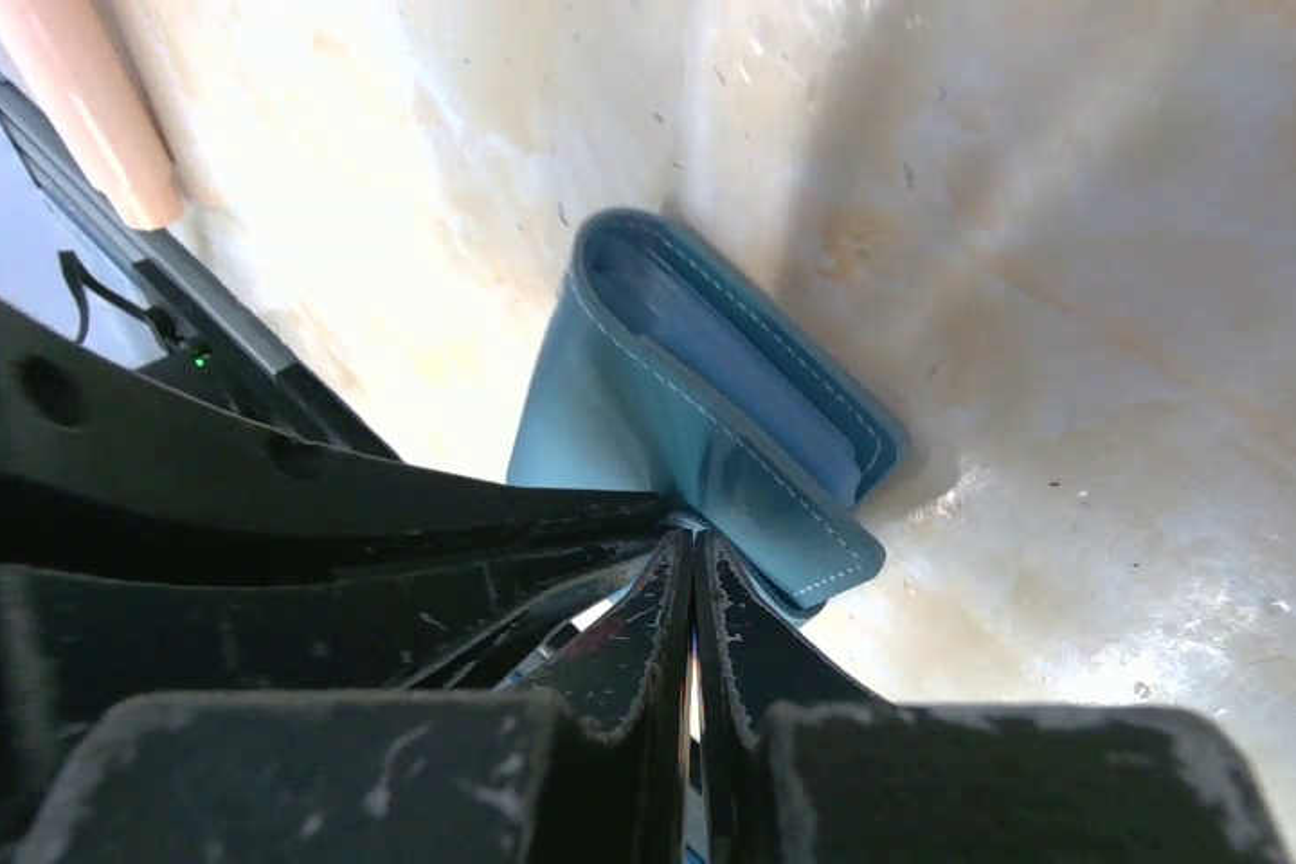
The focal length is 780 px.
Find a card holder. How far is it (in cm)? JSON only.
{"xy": [692, 405], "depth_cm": 13.0}
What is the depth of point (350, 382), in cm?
32.8
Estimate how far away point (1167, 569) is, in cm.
11.2
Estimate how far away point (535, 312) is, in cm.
19.4
